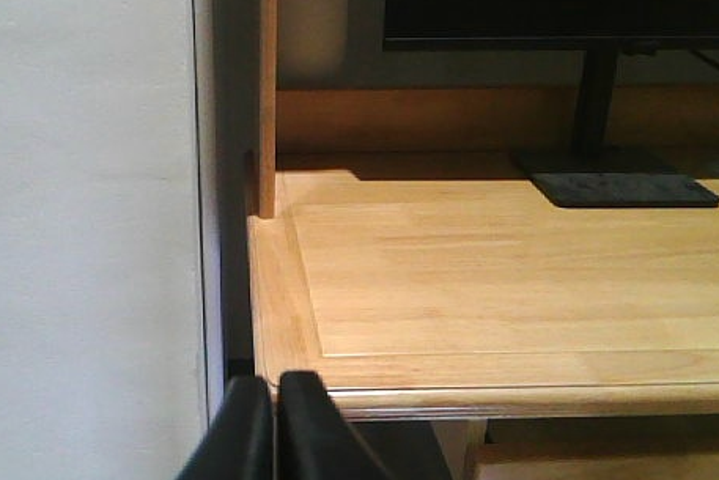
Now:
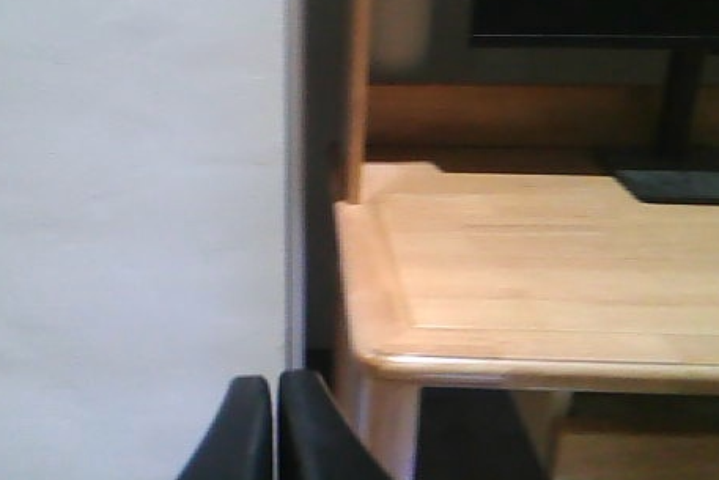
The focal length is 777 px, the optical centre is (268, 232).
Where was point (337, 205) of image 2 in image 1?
[249, 219]
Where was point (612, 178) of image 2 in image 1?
[529, 182]
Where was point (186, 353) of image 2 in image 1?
[94, 381]
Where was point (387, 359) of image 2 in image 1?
hidden
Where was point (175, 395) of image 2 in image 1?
[85, 426]
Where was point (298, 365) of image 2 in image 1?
[215, 389]
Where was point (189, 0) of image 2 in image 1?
[78, 5]
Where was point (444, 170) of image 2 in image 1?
[360, 178]
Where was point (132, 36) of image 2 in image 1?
[18, 44]
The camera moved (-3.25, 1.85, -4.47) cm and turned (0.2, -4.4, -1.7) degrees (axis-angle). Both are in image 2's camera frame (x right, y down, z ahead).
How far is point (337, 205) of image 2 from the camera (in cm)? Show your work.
Match in image 1: (249, 219)
Lens distortion: small
Without the rotation = (249, 219) rotated by (-0.2, 4.4, 1.7) degrees = (309, 222)
Shift in x = 309 − 337 = -28 px
Pixels from centre = 309 − 268 = 41 px
Depth = (focal length × move right − pixels from centre × move ahead) ÷ shift = (777 × (-3.25) − 41 × (-4.47)) ÷ (-28) = (-2525.25 − (-183.27)) ÷ (-28) = -2341.98 ÷ (-28) = 83.6 cm
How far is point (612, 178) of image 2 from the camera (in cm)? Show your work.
Match in image 1: (529, 182)
Lens distortion: small
Without the rotation = (529, 182) rotated by (-0.2, 4.4, 1.7) degrees = (599, 192)
Shift in y = 192 − 178 = 14 px
Pixels from centre = 192 − 232 = -40 px
Depth = (focal length × move down − pixels from centre × move ahead) ÷ shift = (777 × 1.85 − (-40) × (-4.47)) ÷ 14 = (1437.45 − 178.8) ÷ 14 = 1258.65 ÷ 14 = 89.9 cm
